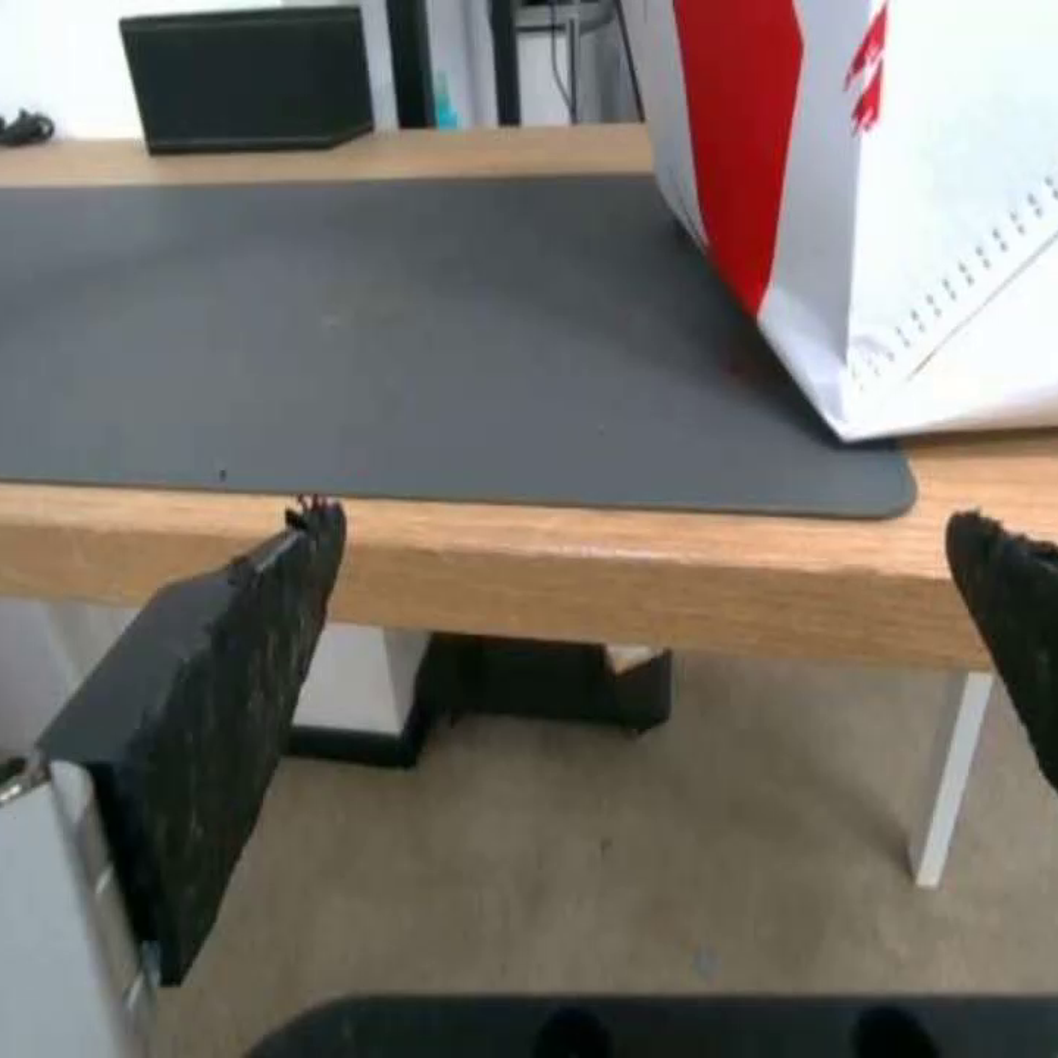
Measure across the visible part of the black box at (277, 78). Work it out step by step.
True span ≈ 23.2 cm
Edges: (134, 87), (368, 73)
Apparent span = √((368 - 134)² + (87 - 73)²) = 234 px
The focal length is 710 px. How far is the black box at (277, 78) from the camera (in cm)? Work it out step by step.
Depth = focal length × true span / apparent span = 710 × 23.2 / 234 = 70.4 cm
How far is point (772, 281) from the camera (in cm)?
23.0
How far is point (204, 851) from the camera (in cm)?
8.3
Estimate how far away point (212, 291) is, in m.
0.379
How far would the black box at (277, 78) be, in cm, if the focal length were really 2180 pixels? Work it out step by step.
Depth = focal length × true span / apparent span = 2180 × 23.2 / 234 = 216.1 cm
